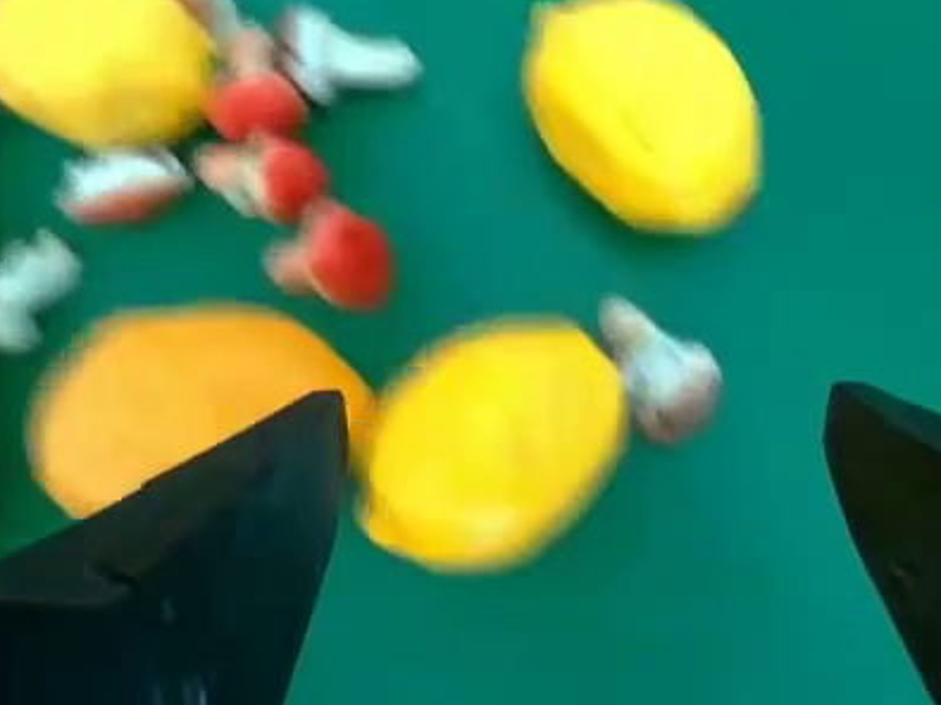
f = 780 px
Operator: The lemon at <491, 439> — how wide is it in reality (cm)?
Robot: 6.4 cm
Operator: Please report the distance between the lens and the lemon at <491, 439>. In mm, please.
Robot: 187 mm
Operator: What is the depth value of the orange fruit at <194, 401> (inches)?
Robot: 7.6 in
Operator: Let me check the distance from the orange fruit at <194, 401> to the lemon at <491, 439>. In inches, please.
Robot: 2.9 in
